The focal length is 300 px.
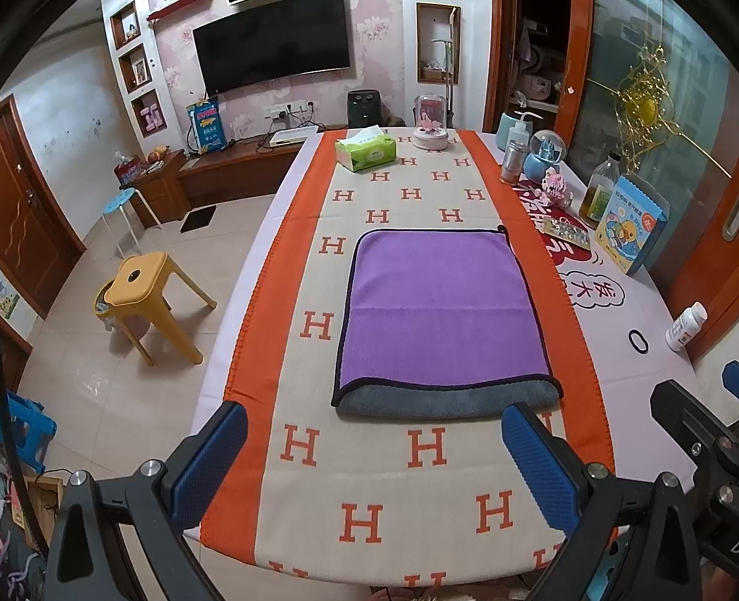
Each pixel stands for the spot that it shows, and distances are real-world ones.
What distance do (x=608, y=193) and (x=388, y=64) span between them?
1881mm

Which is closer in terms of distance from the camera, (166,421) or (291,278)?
(291,278)

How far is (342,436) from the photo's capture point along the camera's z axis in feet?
1.09

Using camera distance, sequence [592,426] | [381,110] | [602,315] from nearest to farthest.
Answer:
1. [592,426]
2. [602,315]
3. [381,110]

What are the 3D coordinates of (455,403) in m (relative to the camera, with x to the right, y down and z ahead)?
(0.104, 0.123, 0.341)

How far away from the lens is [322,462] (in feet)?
1.03

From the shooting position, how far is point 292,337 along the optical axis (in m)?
0.43

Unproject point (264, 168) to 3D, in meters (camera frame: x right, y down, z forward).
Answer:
(-0.740, -0.944, 1.922)

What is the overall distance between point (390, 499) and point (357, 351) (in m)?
0.20

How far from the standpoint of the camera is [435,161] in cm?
75.7

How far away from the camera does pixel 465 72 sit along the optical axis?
1567mm

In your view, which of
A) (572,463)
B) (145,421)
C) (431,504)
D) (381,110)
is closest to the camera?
(572,463)

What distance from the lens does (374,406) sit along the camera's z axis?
0.34 metres

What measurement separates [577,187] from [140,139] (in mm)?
3042

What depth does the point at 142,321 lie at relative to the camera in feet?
4.38

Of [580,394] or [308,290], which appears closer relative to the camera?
[580,394]

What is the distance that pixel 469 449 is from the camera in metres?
0.31

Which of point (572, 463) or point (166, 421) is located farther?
point (166, 421)

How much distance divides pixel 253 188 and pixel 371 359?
208.0 centimetres

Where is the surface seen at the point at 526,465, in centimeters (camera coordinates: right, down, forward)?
(5.5, 5.6, 8.4)

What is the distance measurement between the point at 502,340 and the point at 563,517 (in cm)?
36.9

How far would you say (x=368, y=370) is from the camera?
0.38 meters

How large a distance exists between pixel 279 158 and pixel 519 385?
203.6 cm
